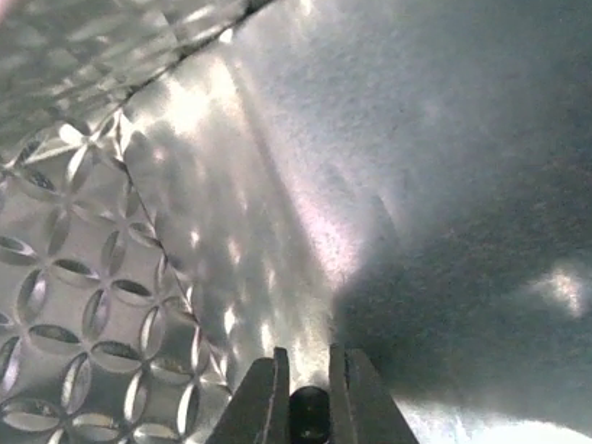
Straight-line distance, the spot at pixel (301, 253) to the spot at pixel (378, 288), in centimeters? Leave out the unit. 1.5
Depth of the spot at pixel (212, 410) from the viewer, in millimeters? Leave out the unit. 125
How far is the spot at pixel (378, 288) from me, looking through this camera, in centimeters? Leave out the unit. 9.4
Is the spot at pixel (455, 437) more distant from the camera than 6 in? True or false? false
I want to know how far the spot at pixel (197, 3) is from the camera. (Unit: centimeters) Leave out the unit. 7.0
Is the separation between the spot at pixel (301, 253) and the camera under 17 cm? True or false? true
